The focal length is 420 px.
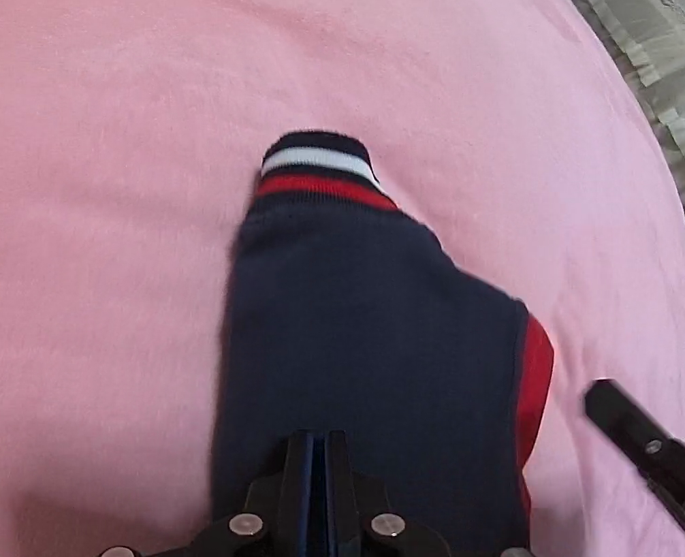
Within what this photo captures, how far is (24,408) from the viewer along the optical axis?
10.3 centimetres

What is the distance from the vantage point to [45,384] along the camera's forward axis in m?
0.11

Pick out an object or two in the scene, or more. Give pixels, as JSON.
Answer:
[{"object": "pink bedspread", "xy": [25, 205]}, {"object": "navy garment", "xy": [365, 348]}]

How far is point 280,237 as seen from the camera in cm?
14.5

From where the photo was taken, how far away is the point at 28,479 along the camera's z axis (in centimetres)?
9.5

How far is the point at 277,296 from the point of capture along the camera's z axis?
138 mm
